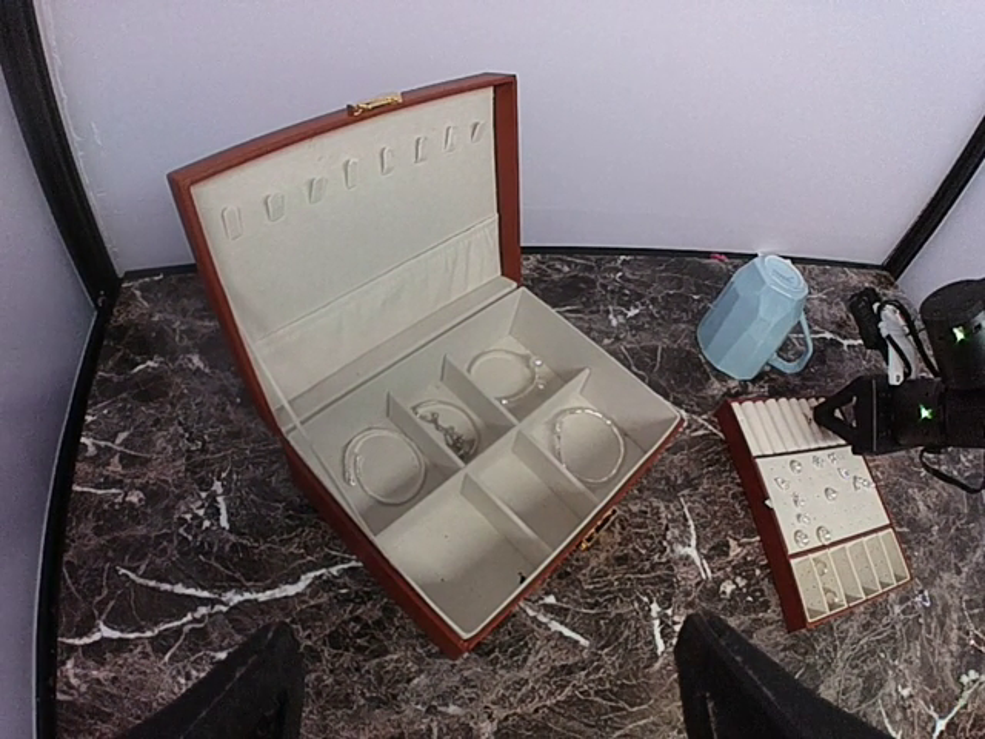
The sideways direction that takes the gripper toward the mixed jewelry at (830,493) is right.
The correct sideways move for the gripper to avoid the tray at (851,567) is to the left.
